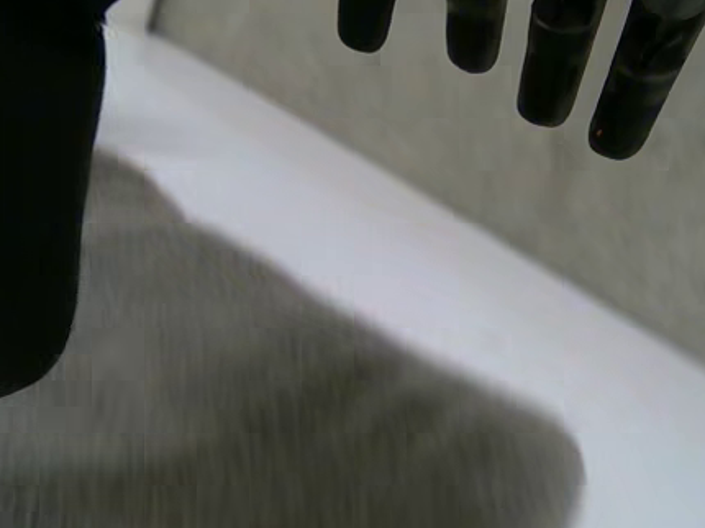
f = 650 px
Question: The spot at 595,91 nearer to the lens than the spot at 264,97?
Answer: Yes

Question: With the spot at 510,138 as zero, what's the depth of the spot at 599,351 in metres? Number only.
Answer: -0.168

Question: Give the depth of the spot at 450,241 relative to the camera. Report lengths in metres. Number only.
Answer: 0.582

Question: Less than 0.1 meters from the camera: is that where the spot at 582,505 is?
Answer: No

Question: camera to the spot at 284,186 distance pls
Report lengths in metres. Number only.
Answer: 0.532

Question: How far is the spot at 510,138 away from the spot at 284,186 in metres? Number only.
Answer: 0.248

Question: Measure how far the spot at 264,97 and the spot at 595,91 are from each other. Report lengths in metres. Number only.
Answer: 0.399

